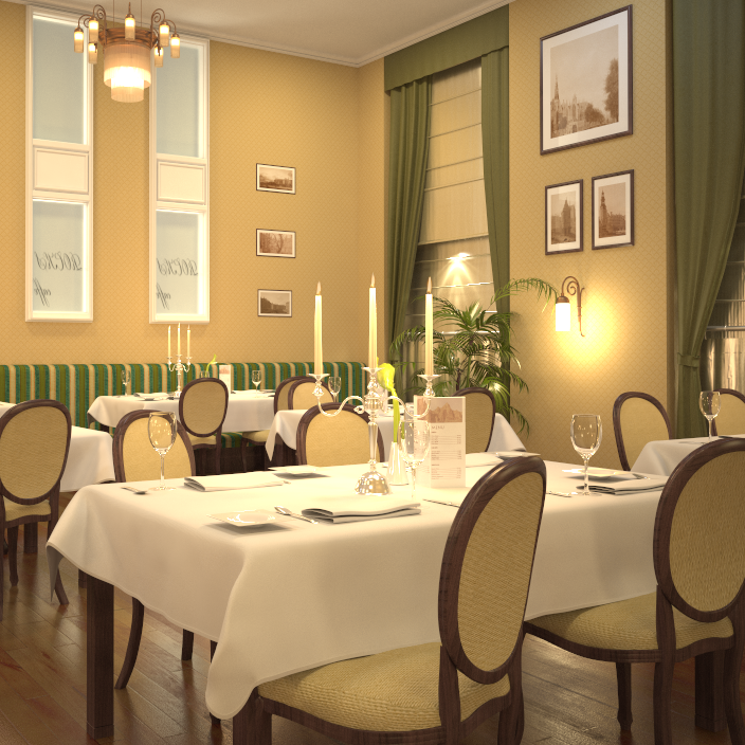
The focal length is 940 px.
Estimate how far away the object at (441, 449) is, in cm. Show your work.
Edges: (439, 396), (440, 487)
Actual span ≈ 27.8 cm
Span in pixels = √((440 − 439)² + (487 − 396)²) = 91 px
Distance from the camera = focal length × actual span / span in pixels = 940 × 27.8 / 91 = 287.2 cm
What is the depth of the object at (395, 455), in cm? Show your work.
Edges: (386, 362), (399, 485)
Actual span ≈ 38.9 cm
Span in pixels = √((399 − 386)² + (485 − 362)²) = 124 px
Distance from the camera = focal length × actual span / span in pixels = 940 × 38.9 / 124 = 294.9 cm
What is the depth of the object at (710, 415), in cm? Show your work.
Edges: (709, 390), (709, 438)
Actual span ≈ 21.2 cm
Span in pixels = 438 − 390 = 48 px
Distance from the camera = focal length × actual span / span in pixels = 940 × 21.2 / 48 = 415.2 cm
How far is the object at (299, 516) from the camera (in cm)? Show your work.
Edges: (274, 508), (318, 522)
Actual span ≈ 11.5 cm
Span in pixels = √((318 − 274)² + (522 − 508)²) = 46 px
Distance from the camera = focal length × actual span / span in pixels = 940 × 11.5 / 46 = 235.0 cm
